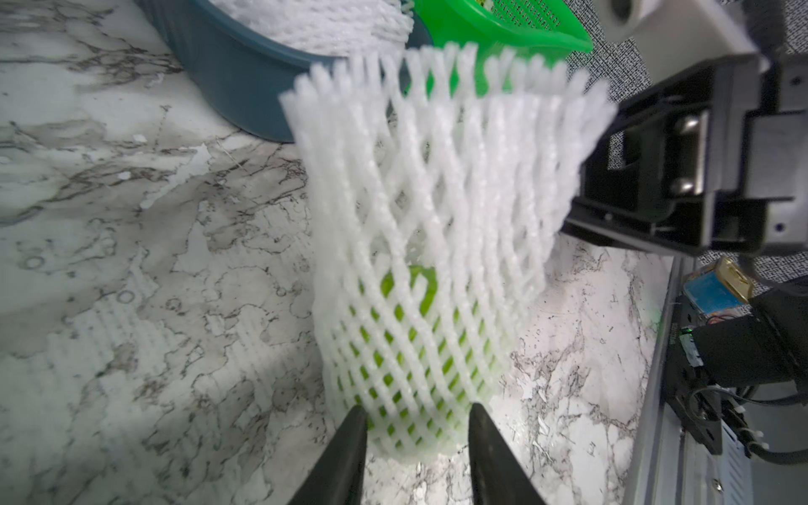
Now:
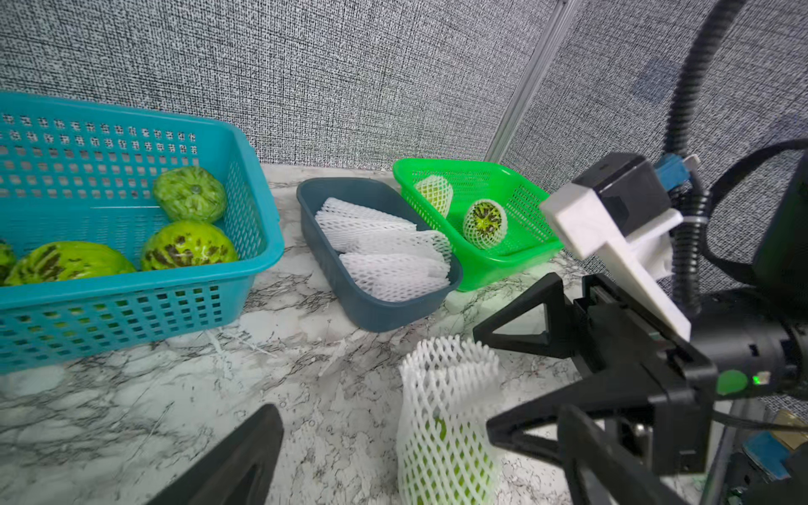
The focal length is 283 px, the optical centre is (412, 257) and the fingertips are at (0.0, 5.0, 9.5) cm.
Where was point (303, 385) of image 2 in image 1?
[97, 224]
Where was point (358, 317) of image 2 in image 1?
[235, 107]
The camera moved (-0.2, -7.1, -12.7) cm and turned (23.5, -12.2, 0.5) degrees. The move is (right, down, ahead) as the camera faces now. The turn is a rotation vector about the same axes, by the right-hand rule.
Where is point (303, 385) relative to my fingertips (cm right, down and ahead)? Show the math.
In image 1: (97, 224)
Lens distortion: small
Corrected for the turn = (97, 224) rotated by (-23.5, 12.2, -0.5) degrees = (200, 341)
Disparity in x = 200 - 303 = -103 px
Pixels from centre = 200 - 412 = -212 px
Depth = (focal length × move right - pixels from centre × move ahead) / disparity = (283 × (-0.2) - (-212) × (-12.7)) / (-103) = (-56.6 - 2692.4) / (-103) = -2749 / (-103) = 26.7 cm
Right of the camera ≈ -10.4 cm
Down from the camera ≈ 11.3 cm
From the fingertips = (right, down, depth) - fingertips = (-10.4, 11.3, 26.7) - (0.0, 5.0, 9.5) = (-10.4, 6.3, 17.2) cm
Between the fingers? no
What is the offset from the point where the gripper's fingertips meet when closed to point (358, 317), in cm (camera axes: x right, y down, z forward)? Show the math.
In image 1: (235, 107)
Lens distortion: small, but non-square pixels can throw off triangulation
Estimated depth ≈ 31.2 cm
Right of the camera ≈ -6.0 cm
Down from the camera ≈ 6.3 cm
From the fingertips = (right, down, depth) - fingertips = (-6.0, 6.3, 31.2) - (0.0, 5.0, 9.5) = (-6.0, 1.3, 21.7) cm
Between the fingers? no
